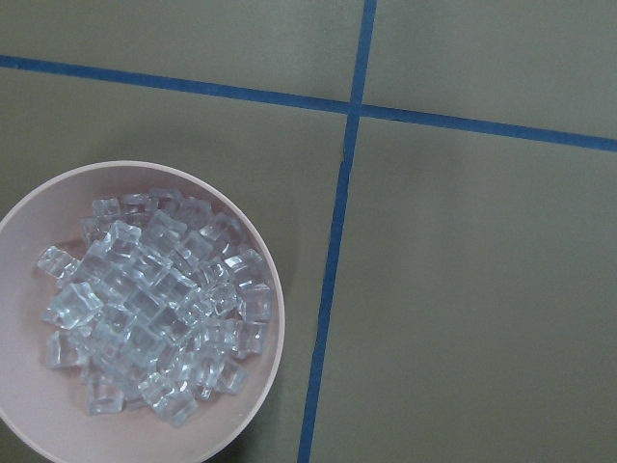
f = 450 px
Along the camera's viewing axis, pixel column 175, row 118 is 37.7 centimeters out.
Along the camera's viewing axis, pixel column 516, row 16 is 37.3 centimeters out.
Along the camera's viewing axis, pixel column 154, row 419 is 33.2 centimeters out.
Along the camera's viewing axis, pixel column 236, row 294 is 32.4 centimeters out.
